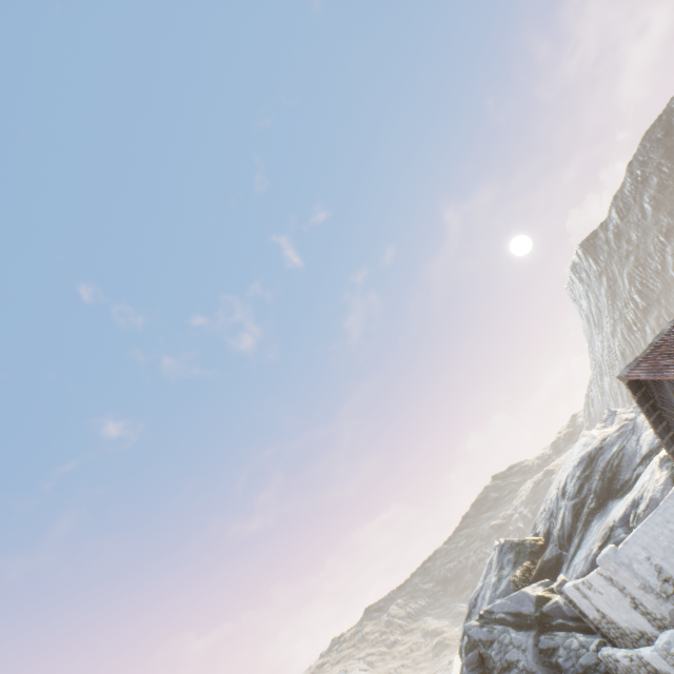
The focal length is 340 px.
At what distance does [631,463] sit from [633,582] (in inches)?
582

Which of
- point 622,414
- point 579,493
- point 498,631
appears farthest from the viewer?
point 622,414

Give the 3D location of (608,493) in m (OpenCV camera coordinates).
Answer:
(18.33, 10.57, 22.78)

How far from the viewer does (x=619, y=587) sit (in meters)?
11.6

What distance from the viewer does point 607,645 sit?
14.1 meters

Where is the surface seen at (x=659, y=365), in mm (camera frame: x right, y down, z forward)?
(10454, 938, 10914)

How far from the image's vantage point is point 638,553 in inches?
447

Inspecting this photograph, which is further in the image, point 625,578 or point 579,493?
point 579,493

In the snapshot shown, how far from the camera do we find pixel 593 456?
83.4 ft

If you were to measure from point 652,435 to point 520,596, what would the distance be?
43.2 feet

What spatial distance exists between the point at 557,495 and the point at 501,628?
41.2ft

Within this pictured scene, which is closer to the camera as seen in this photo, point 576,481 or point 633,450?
point 633,450

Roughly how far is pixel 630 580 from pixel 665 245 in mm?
100233

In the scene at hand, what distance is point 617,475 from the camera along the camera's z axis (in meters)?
22.8

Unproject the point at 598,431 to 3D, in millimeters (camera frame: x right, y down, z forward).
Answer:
(21586, 7774, 27797)

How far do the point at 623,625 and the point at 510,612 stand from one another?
747 cm

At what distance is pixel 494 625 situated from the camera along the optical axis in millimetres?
18953

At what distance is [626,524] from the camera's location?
17984 mm

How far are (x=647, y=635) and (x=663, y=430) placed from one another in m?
7.27

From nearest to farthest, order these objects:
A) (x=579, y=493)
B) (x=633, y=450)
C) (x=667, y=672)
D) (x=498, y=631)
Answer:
(x=667, y=672)
(x=498, y=631)
(x=633, y=450)
(x=579, y=493)

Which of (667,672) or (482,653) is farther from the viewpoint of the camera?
(482,653)

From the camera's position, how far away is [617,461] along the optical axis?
23.5 metres

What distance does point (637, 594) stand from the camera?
1098 cm
